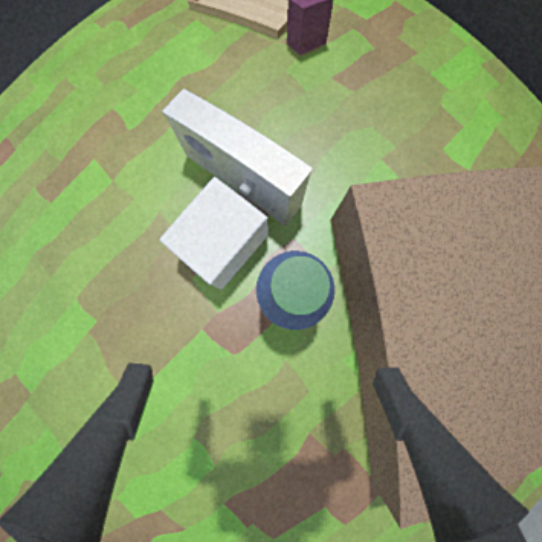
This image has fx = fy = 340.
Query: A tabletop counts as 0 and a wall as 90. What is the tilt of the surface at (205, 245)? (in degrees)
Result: 0°
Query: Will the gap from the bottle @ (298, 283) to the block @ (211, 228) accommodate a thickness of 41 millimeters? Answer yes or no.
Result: No
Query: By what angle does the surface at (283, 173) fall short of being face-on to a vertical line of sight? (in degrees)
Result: 0°
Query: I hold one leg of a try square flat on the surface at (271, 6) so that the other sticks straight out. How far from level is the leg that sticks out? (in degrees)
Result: 90°
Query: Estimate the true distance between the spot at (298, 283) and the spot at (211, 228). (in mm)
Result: 90 millimeters
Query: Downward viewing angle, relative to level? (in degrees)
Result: 83°
